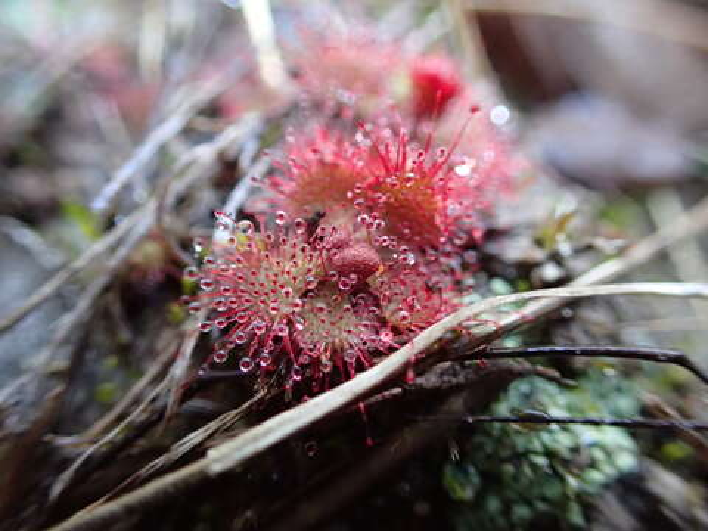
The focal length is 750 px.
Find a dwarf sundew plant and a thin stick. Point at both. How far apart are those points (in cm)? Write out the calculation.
Dwarf sundew plant: at (350, 223), depth ≈ 4.8 cm
Thin stick: at (160, 140), depth ≈ 6.0 cm
Gap in the image plane ≈ 1.7 cm
Depth gap = 6.0 - 4.8 = 1.2 cm
Straight-line distance = √(gap in the image plane² + depth gap²) = √(1.7² + 1.2²) = 2.1 cm
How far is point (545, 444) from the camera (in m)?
0.048
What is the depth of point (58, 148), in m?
0.076
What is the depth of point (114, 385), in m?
0.055
